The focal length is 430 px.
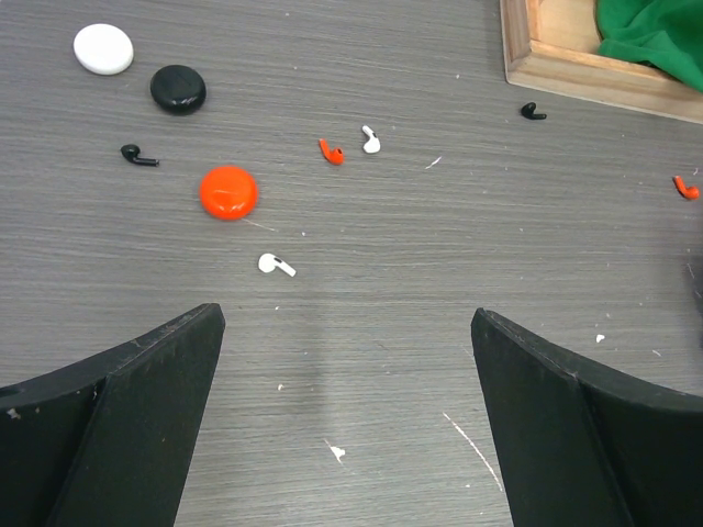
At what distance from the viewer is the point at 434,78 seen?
18.81 inches

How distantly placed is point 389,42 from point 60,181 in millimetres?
361

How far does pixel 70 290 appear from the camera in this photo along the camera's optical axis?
0.338 m

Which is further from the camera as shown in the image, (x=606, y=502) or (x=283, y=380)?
(x=283, y=380)

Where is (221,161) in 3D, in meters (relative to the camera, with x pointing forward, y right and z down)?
(0.397, -0.120, -0.096)

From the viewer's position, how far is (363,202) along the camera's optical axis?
16.29 inches

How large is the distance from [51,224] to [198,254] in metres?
0.120

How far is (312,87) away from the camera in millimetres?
442

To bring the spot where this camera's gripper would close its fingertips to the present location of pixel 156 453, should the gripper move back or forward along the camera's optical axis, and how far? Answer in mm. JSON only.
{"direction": "back", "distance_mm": 50}

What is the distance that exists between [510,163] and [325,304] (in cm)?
25.8

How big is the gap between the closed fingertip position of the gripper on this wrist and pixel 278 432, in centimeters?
22.8

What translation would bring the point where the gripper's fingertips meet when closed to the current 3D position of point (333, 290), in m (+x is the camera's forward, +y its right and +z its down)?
(0.232, -0.014, 0.005)

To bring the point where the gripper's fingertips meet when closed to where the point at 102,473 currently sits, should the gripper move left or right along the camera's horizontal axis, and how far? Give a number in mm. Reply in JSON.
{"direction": "left", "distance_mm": 43}

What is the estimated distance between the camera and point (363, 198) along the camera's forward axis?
41.5 centimetres

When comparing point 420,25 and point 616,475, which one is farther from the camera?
point 420,25

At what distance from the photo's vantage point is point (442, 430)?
364 mm

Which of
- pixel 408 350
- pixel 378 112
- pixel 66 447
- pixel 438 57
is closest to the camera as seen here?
pixel 66 447

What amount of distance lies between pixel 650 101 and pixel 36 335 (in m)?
0.676

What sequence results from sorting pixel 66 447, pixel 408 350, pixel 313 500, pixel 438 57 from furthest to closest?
pixel 438 57 → pixel 408 350 → pixel 313 500 → pixel 66 447

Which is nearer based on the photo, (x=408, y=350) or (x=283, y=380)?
(x=283, y=380)

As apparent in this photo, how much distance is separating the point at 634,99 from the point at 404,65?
0.925ft

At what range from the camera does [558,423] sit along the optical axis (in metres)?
0.088

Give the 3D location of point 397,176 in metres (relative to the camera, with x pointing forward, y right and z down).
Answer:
(0.430, 0.046, -0.089)

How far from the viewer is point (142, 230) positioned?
0.364m

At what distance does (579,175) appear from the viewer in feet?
1.568

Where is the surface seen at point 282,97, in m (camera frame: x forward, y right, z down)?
(0.431, -0.069, -0.169)

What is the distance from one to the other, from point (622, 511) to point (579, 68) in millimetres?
518
